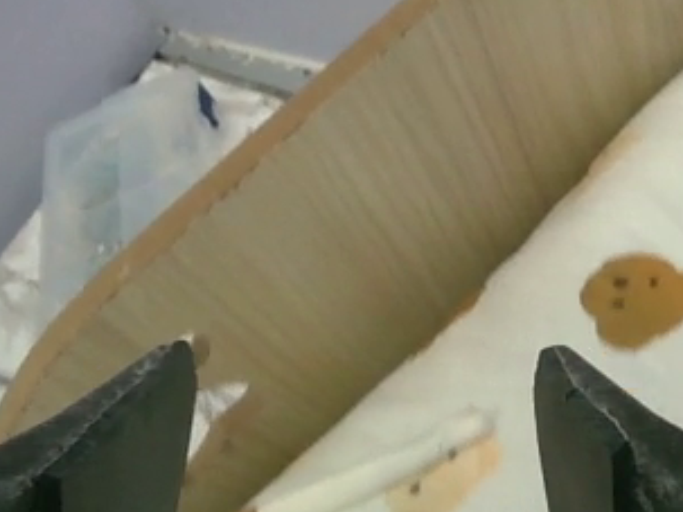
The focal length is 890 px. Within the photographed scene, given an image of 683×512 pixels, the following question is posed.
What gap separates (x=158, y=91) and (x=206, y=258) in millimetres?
417

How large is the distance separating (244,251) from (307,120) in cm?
4.8

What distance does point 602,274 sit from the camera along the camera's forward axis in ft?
0.919

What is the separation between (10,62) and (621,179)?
0.570 m

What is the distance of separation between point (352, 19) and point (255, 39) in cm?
14.9

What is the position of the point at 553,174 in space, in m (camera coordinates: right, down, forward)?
(0.088, -0.033, 0.360)

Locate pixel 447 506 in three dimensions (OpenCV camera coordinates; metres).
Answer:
(0.030, 0.071, 0.249)

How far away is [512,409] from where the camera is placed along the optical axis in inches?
10.27

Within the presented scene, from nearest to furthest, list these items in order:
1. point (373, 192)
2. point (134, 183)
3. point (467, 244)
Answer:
point (373, 192) < point (467, 244) < point (134, 183)

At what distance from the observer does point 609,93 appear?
0.351m

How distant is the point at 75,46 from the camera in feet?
2.512

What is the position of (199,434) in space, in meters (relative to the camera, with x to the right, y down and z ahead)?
(-0.051, 0.064, 0.322)

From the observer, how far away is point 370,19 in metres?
0.583

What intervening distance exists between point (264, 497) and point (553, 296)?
0.114 meters

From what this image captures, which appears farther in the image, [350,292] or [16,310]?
[16,310]

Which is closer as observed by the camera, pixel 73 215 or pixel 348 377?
pixel 348 377

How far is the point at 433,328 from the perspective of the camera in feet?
1.201

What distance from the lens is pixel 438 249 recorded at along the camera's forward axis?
342mm

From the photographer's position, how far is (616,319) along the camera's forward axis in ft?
0.873

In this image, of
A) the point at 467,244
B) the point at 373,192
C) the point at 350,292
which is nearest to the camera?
the point at 373,192

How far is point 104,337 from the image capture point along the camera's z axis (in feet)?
0.907

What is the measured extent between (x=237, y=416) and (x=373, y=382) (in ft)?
0.199

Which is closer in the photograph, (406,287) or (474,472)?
(474,472)
